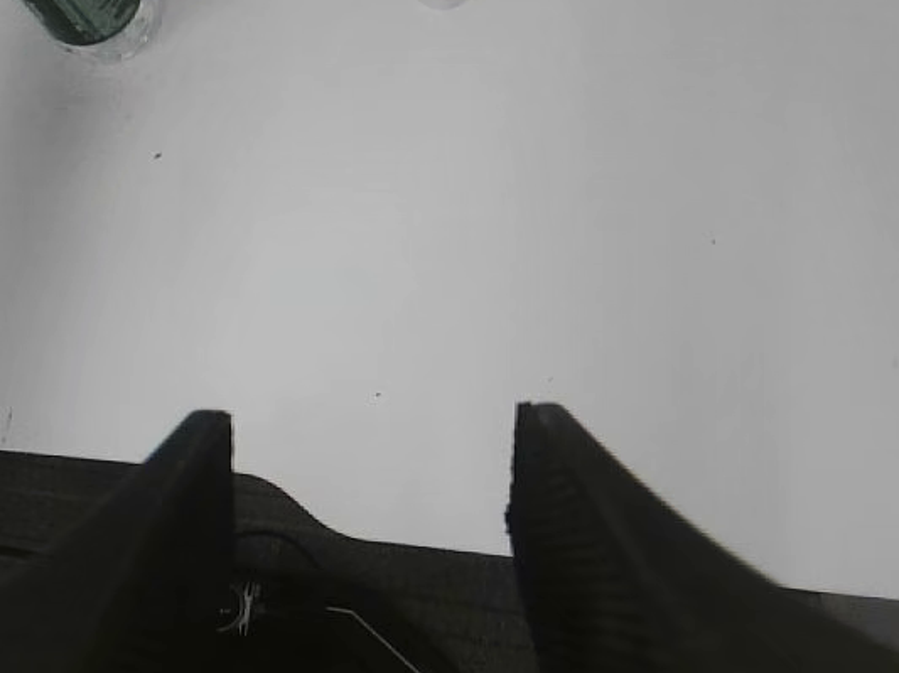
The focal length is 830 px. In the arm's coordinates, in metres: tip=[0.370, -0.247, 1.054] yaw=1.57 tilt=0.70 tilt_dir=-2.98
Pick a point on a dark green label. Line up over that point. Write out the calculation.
Dark green label: at (86, 5)
Spot straight below the gripper: (444, 501)
Error right in the picture ≈ -0.173 m
Error up in the picture ≈ 0.249 m
Picture right, in the arm's axes = (cos(yaw), sin(yaw)) = (cos(1.57), sin(1.57)) = (0.001, 1.000)
Picture up, in the arm's axes = (-sin(yaw), cos(yaw)) = (-1.000, 0.001)
Move = error right × picture right + error up × picture up = -0.173 × (0.001, 1.000) + 0.249 × (-1.000, 0.001) = (-0.249, -0.173) m
Goal = tip + move = (0.370, -0.247) + (-0.249, -0.173) = (0.121, -0.420) m
Distance to move = √((-0.249)² + (-0.173)²) = 0.303 m
Lined up before moving (within 0.02 m)? 0.303 ≥ 0.02, so no
